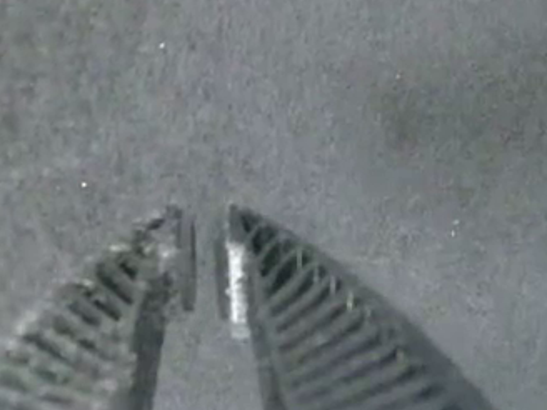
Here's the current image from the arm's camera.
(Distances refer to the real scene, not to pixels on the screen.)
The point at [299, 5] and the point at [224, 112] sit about 31 mm from each other.
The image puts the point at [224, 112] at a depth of 179 mm.
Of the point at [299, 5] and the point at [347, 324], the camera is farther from the point at [299, 5].
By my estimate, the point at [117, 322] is 102 mm from the camera.
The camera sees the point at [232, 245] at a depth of 123 mm.
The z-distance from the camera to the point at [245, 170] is 183 mm.
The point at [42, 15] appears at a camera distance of 169 mm.
